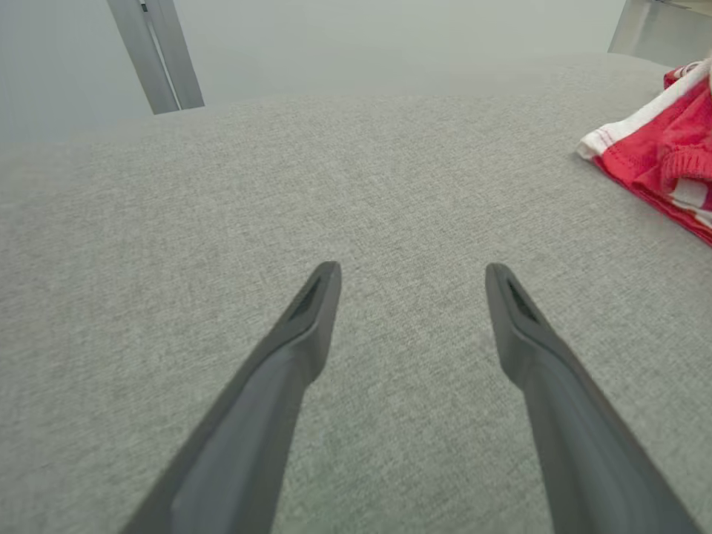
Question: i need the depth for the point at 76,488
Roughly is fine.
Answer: Around 108 millimeters.

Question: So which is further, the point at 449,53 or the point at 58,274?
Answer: The point at 449,53.

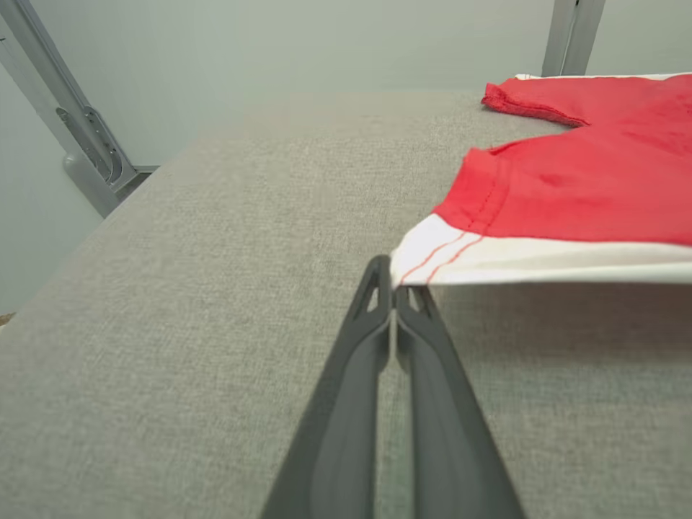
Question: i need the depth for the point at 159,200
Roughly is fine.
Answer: Around 274 millimeters.

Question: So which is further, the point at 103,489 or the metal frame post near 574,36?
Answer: The metal frame post near 574,36.

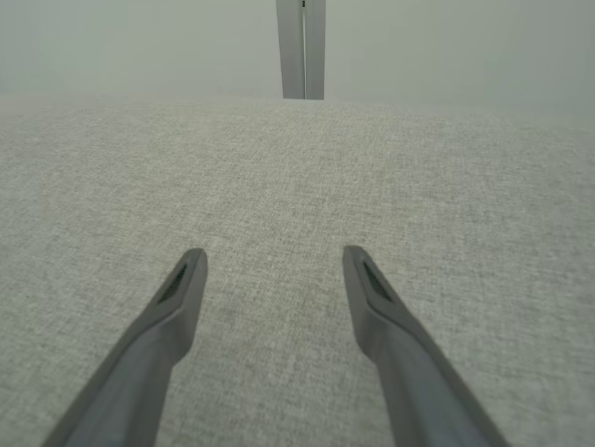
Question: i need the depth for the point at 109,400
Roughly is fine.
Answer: Around 57 millimeters.

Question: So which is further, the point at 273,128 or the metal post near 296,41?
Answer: The metal post near 296,41.

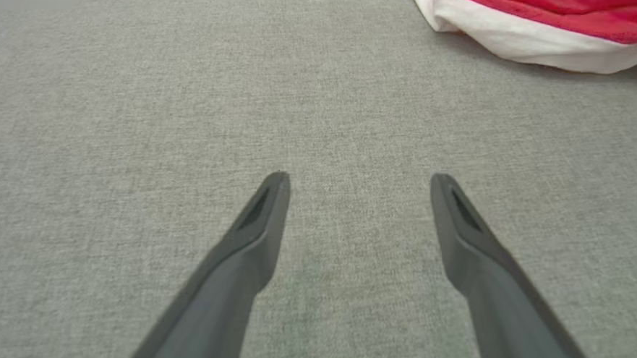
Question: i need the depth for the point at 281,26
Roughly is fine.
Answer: Around 238 millimeters.

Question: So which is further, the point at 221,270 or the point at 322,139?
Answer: The point at 322,139.

